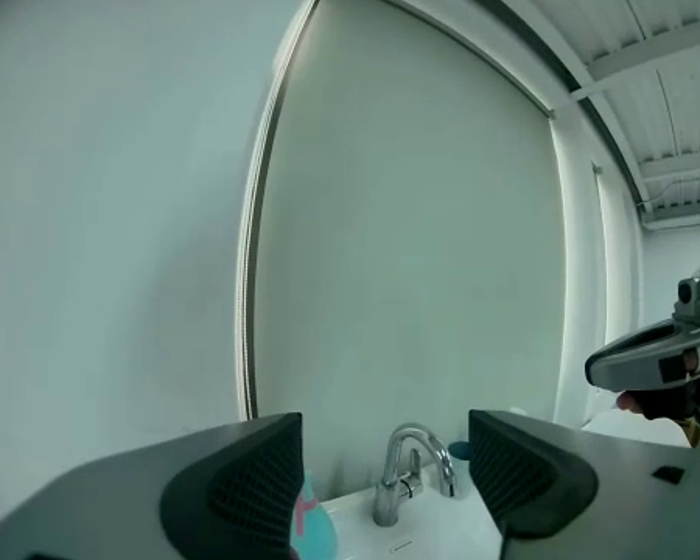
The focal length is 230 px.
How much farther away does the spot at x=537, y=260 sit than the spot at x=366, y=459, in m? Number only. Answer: 0.311
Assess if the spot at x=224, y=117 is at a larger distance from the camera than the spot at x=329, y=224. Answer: No.
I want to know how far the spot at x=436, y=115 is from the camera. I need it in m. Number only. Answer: 0.716
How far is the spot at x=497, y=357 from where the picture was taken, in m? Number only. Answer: 0.731
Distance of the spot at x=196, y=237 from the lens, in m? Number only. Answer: 0.372
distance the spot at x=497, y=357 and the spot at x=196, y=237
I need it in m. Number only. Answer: 0.945
